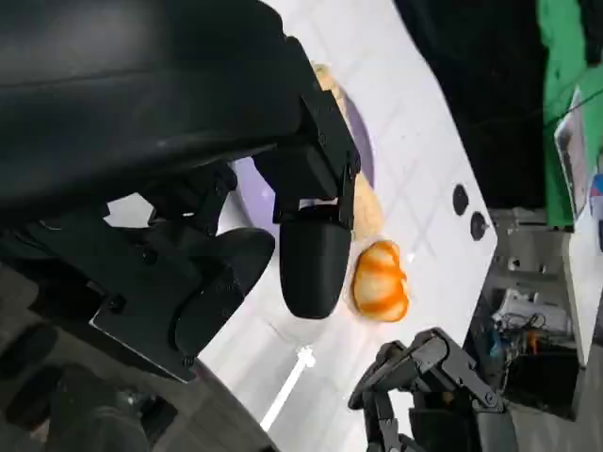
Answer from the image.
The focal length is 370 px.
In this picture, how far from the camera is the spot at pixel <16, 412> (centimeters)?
55.3 centimeters
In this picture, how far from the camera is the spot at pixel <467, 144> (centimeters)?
95.7 centimeters
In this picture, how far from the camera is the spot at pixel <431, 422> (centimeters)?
24.1 centimeters
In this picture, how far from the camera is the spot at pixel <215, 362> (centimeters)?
32.9 centimeters
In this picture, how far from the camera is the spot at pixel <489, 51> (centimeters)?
77.7 centimeters
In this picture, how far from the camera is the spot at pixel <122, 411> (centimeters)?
45.9 centimeters
